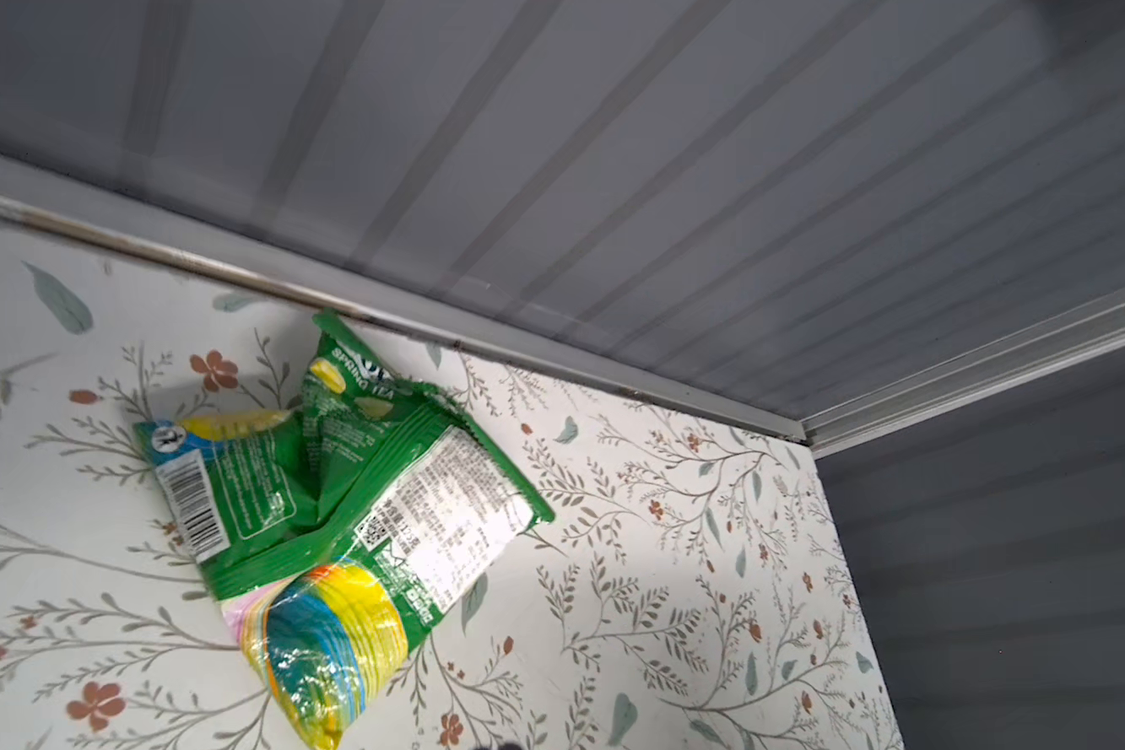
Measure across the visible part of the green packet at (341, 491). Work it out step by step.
Physical size ≈ 11.1 cm
Opposite edges: (220, 604), (445, 396)
Size in pixels = √((445 - 220)² + (604 - 396)²) = 306 px
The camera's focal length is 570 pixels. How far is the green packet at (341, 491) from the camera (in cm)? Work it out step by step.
Depth = focal length · physical size / size in pixels = 570 · 11.1 / 306 = 20.7 cm
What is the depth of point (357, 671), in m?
0.20
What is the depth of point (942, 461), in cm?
59.7
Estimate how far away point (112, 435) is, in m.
0.21
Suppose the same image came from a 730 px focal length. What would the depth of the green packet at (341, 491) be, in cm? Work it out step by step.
Depth = focal length · physical size / size in pixels = 730 · 11.1 / 306 = 26.5 cm
